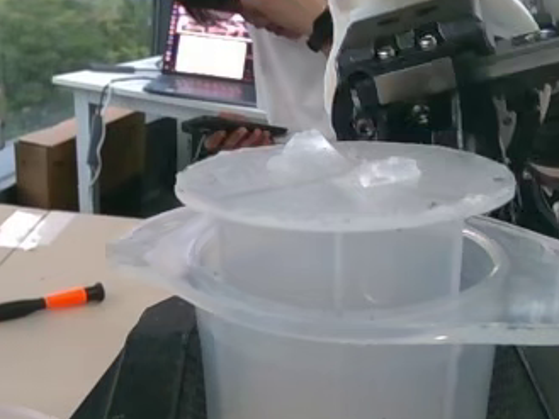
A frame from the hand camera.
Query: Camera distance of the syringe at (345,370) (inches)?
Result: 2.8
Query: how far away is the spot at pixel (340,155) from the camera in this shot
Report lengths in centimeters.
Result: 8.3
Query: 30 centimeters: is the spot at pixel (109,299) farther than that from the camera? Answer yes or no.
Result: Yes.
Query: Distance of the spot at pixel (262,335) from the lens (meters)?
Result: 0.073
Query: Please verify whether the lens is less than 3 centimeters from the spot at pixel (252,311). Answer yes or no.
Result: No.
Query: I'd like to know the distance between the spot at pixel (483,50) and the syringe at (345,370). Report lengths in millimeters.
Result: 115
